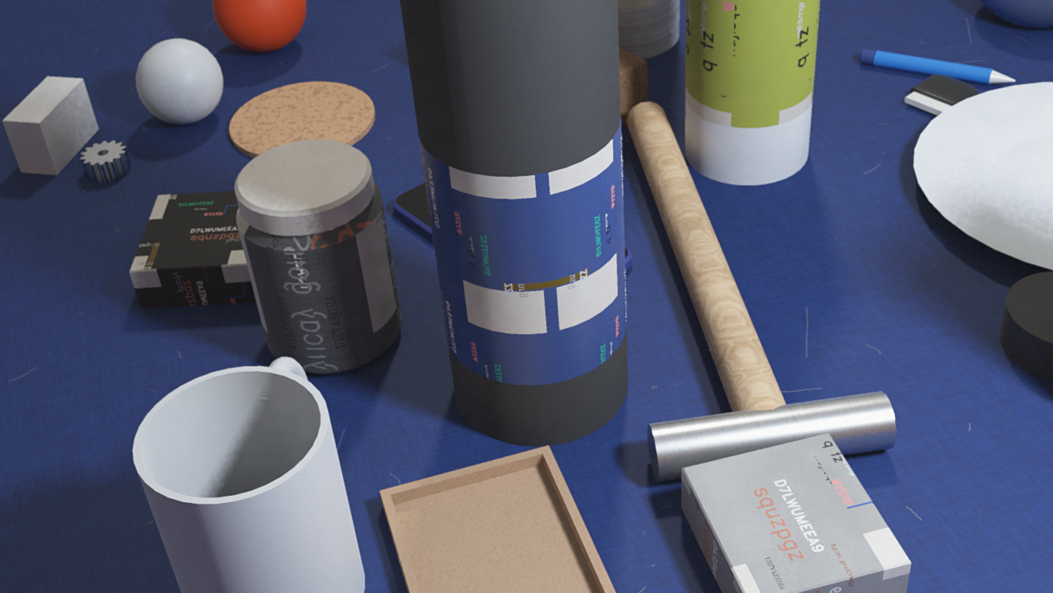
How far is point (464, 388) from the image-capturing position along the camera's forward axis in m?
0.64

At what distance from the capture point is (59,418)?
0.67 meters

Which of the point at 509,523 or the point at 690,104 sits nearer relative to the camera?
the point at 509,523

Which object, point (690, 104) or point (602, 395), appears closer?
point (602, 395)

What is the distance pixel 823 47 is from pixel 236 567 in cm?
59.1

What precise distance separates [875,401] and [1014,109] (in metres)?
0.30

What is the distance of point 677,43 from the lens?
3.079 feet

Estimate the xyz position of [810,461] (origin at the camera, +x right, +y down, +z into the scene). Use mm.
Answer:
(124, 72, 577)

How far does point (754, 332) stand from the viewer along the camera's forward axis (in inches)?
25.83

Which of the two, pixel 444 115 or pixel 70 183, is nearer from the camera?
pixel 444 115

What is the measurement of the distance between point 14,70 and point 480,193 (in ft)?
1.89

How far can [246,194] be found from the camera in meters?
0.63

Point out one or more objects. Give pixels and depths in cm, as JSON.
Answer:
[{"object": "ball", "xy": [179, 81], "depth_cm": 85.8}, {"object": "gear", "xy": [105, 162], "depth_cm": 83.9}]

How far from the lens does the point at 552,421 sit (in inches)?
24.54

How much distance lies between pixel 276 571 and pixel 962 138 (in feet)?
1.65

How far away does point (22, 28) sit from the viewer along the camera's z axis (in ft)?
3.38

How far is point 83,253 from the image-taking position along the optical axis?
78.6cm

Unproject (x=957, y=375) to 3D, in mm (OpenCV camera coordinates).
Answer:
(213, 39, 652)
